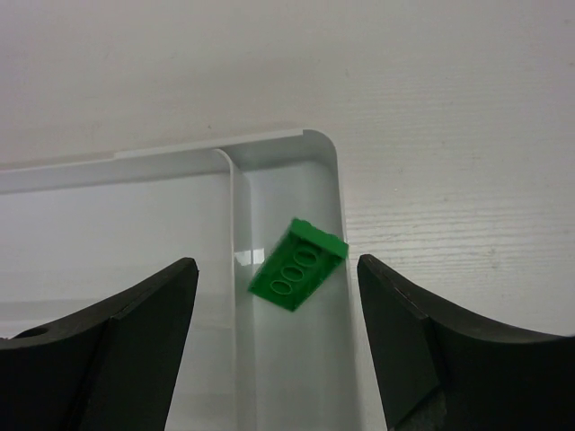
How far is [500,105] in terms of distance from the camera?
229 millimetres

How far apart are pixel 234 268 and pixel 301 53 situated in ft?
0.533

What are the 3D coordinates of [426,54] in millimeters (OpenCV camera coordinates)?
(95, -113, 243)

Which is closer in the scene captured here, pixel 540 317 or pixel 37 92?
pixel 540 317

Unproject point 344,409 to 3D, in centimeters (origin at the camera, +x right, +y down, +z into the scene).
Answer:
(3.2, 11.1, 20.4)

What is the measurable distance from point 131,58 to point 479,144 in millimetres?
264

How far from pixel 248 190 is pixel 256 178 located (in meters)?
0.011

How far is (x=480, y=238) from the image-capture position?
0.704 feet

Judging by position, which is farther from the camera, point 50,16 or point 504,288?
point 50,16

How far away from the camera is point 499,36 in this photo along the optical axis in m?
0.239

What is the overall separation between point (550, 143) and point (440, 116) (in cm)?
6.8

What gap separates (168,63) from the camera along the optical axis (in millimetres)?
272

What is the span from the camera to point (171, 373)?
11.7 centimetres

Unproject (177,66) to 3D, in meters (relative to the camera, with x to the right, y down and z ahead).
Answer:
(-0.086, -0.116, 0.270)

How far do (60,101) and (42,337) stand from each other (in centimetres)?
27.4

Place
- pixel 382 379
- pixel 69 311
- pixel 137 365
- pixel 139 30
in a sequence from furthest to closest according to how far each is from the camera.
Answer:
pixel 139 30, pixel 69 311, pixel 382 379, pixel 137 365

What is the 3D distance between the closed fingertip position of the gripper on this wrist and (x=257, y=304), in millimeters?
83

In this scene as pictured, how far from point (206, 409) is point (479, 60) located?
286 mm

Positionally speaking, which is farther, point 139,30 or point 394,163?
point 139,30

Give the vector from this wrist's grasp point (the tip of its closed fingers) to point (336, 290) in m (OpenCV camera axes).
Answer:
(0.034, 0.025, 0.069)

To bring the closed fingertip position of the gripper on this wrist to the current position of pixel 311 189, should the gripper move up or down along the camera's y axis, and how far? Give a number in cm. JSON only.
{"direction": "up", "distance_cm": 3.8}

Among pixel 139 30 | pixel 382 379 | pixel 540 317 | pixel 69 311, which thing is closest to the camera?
pixel 382 379

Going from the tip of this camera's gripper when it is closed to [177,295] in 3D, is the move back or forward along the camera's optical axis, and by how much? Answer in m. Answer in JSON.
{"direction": "back", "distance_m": 0.026}

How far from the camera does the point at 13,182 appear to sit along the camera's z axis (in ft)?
0.828

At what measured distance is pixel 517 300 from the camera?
205mm

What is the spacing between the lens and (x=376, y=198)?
22.8 centimetres

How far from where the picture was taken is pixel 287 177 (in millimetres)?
236
